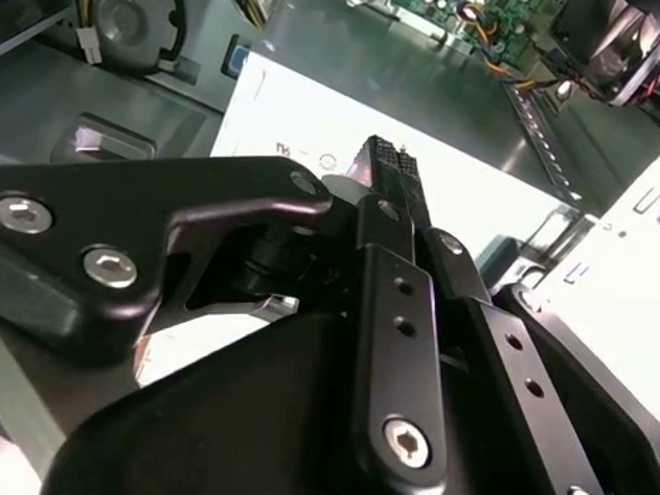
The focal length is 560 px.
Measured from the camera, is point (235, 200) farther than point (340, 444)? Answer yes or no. Yes.
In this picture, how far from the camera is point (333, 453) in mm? 69 mm or so.
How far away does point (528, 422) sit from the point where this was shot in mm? Somewhere near 81 mm.
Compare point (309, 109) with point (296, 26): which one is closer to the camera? Should be point (309, 109).
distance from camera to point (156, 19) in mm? 334 mm from the camera.
